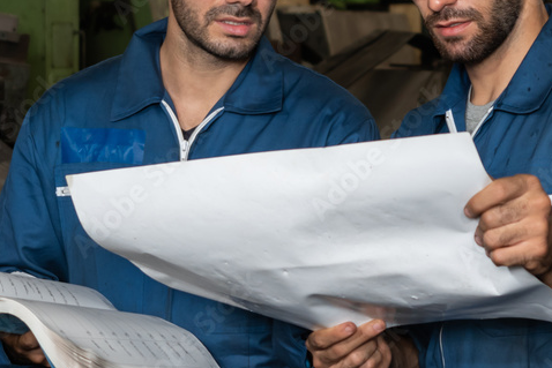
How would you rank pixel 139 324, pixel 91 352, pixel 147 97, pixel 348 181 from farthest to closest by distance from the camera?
pixel 147 97 → pixel 139 324 → pixel 91 352 → pixel 348 181

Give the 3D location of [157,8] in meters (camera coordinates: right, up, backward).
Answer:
(-0.45, 0.67, -3.90)

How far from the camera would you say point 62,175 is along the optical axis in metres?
1.45

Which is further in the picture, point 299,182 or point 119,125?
point 119,125

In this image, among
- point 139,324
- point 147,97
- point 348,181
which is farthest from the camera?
point 147,97

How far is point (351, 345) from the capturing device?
3.53 feet

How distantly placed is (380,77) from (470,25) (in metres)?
2.03

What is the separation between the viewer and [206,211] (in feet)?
2.99

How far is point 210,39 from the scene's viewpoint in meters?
1.45

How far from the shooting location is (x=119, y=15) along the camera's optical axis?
390cm

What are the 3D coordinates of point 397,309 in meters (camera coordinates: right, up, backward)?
(0.12, -0.12, -1.01)

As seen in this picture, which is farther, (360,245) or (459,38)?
(459,38)

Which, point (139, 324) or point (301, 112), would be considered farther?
point (301, 112)

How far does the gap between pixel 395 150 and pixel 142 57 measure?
0.78m

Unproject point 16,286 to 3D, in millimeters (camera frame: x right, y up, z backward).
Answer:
(-291, -115, -1148)

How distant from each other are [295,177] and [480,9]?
1.50 feet

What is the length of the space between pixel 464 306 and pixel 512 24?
42 centimetres

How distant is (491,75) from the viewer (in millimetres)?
1269

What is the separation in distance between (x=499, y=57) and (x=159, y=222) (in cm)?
53

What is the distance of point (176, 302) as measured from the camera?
1.39m

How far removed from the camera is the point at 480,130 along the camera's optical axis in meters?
1.22

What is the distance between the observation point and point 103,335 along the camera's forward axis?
109cm

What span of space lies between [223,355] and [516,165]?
0.48 meters
